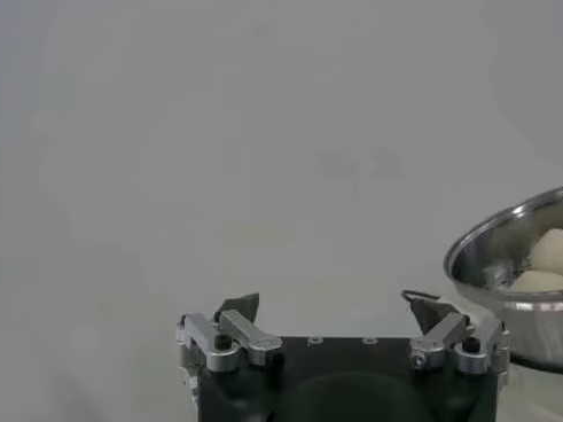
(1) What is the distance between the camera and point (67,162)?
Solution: Roughly 62.5cm from the viewpoint.
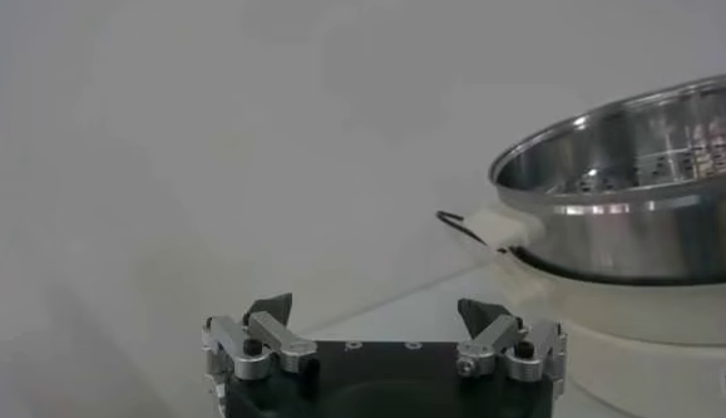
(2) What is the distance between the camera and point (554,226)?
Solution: Roughly 33.9cm from the viewpoint.
